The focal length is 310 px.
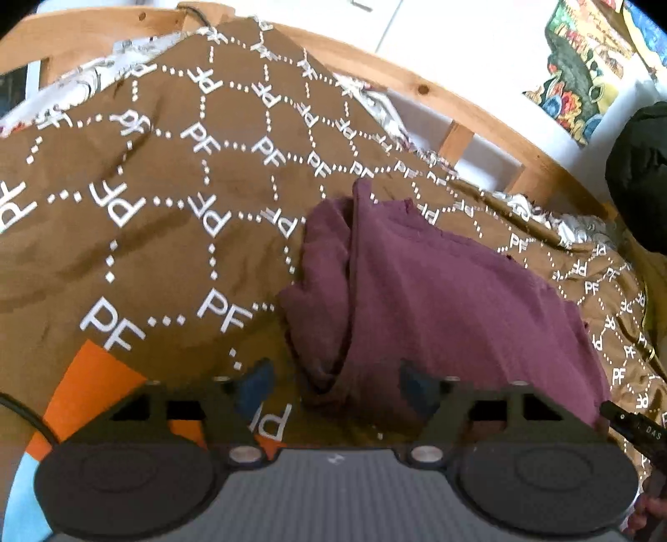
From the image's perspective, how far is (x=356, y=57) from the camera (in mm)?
422

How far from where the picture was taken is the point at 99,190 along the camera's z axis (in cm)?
12.6

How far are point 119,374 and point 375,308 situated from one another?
17.0cm

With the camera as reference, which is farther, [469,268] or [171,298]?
[469,268]

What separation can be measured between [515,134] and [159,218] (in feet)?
2.04

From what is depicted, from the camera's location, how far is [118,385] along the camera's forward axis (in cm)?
11.5

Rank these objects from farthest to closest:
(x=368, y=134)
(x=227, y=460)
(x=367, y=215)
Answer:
(x=368, y=134), (x=367, y=215), (x=227, y=460)

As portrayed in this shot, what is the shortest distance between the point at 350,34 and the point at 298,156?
1.226 ft

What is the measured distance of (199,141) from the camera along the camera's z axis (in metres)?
0.21

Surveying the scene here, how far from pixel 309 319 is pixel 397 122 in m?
0.46

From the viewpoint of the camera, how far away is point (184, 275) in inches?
6.75

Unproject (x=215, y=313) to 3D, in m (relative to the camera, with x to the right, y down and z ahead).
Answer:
(-0.075, 0.015, 0.181)

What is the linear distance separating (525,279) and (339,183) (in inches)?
10.42

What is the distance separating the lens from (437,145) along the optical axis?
0.54 metres

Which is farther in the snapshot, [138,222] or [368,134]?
[368,134]

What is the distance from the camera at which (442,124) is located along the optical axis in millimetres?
507

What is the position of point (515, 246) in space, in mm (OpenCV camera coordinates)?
(261, -63, 395)

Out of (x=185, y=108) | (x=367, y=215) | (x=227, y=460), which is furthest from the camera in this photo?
(x=367, y=215)

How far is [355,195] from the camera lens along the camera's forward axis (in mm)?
300

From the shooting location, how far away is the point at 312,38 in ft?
1.31

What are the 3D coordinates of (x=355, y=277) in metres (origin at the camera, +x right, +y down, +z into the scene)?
(0.014, -0.008, 0.228)

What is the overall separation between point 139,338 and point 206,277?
0.207 feet

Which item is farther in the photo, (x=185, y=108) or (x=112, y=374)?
(x=185, y=108)
